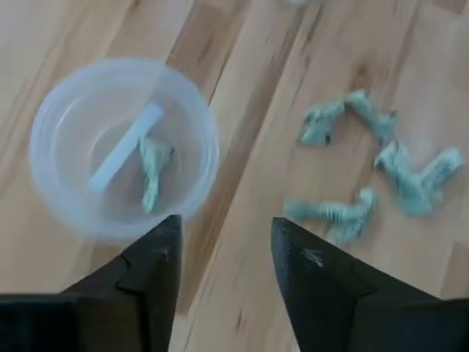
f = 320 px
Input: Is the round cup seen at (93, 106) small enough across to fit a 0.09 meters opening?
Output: Nope
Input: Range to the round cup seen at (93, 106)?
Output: About 23.4 centimeters
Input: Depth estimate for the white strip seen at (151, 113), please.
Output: About 23.8 centimeters
